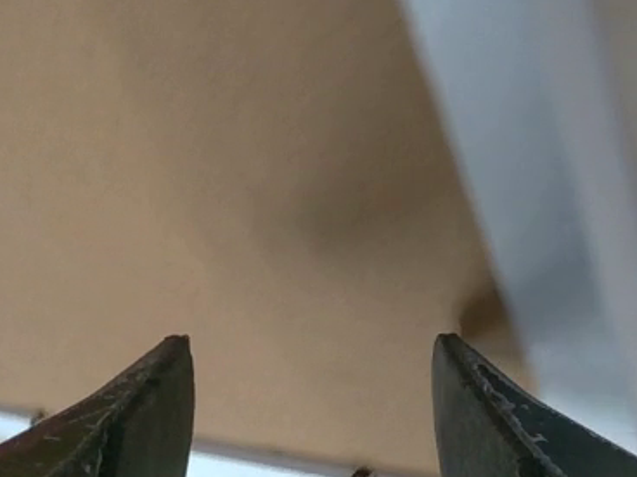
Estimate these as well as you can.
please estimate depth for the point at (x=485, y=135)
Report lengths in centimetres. 12.1
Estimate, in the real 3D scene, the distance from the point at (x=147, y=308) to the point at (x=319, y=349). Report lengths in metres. 0.055
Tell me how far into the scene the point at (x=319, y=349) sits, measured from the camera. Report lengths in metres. 0.182
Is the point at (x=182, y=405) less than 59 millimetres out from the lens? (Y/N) N.
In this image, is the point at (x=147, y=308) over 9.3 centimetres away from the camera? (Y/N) Y.
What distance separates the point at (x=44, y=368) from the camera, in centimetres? 26.8
